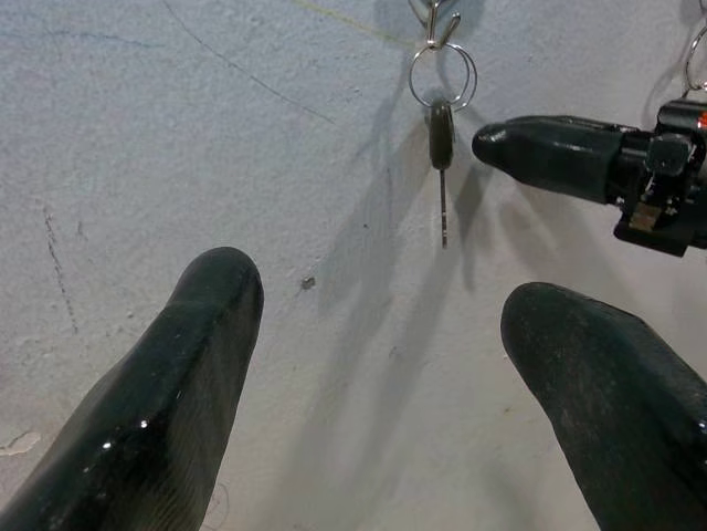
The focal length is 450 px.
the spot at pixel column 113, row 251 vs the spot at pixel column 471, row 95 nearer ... the spot at pixel column 113, row 251
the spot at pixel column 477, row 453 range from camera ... 367 millimetres
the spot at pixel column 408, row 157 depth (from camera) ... 227 millimetres
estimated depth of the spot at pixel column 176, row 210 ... 188 millimetres
